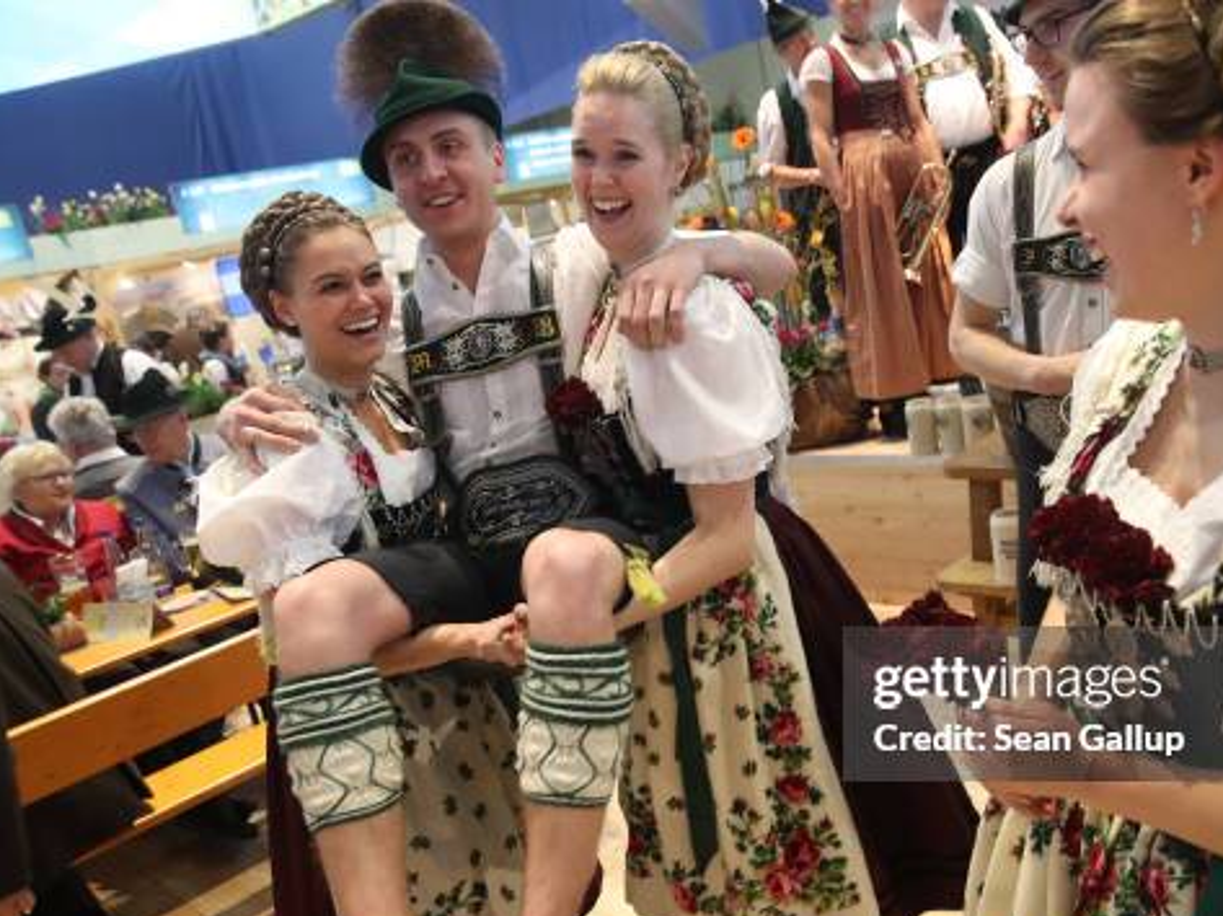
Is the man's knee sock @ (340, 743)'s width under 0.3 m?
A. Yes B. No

A.

